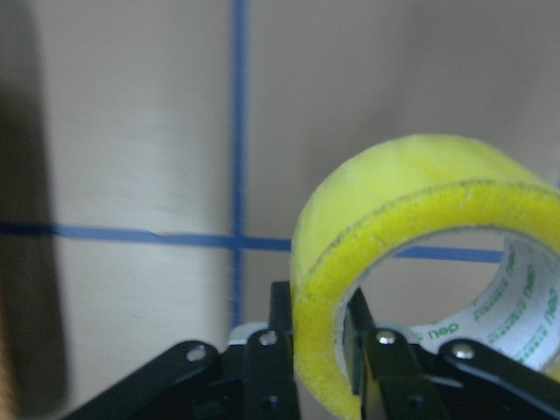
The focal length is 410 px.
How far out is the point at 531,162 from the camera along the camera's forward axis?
0.282 metres

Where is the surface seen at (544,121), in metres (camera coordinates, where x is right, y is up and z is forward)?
(0.174, 0.059, 0.275)

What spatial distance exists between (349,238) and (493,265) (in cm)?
23.2

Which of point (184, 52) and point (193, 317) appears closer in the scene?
point (184, 52)

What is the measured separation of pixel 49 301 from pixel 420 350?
281 mm

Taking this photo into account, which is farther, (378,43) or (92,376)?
(92,376)

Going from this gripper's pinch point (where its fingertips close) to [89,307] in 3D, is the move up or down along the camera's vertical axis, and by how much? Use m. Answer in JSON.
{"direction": "down", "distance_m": 0.034}

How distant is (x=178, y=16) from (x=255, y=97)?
0.220ft

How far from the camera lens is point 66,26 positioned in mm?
251

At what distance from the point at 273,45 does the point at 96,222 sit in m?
0.169

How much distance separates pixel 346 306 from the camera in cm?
12.7

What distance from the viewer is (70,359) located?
0.312 metres

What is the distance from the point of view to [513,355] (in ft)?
0.521

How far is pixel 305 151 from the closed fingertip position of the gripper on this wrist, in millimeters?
140

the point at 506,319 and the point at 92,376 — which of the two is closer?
the point at 506,319

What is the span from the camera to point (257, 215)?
287 millimetres

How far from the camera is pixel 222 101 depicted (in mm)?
266

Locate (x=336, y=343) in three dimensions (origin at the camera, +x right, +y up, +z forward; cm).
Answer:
(1.6, -4.4, 13.3)

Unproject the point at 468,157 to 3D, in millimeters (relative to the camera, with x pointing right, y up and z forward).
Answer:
(55, 16, 124)

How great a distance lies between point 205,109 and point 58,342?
0.208 metres

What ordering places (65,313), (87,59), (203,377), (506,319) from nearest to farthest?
(203,377) < (506,319) < (87,59) < (65,313)

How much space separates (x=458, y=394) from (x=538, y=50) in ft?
0.822

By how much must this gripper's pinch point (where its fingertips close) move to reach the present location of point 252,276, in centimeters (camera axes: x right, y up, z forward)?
(-3.7, -1.1, 13.9)

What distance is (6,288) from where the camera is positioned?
295 mm

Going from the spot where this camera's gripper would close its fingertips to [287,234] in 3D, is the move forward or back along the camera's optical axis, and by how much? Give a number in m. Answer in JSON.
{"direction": "forward", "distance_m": 0.131}

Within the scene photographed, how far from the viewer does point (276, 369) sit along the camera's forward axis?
9.6cm

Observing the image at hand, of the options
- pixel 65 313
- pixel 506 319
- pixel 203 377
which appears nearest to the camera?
pixel 203 377
